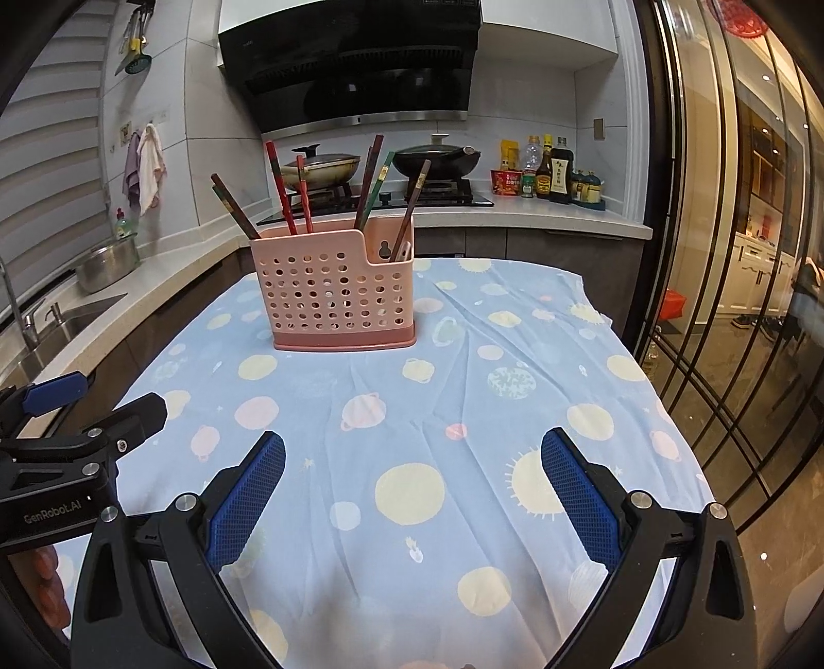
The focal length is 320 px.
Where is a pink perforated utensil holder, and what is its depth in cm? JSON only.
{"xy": [333, 288], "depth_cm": 33.8}
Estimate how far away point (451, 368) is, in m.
0.341
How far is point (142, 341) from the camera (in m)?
0.465
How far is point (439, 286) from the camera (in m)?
0.520
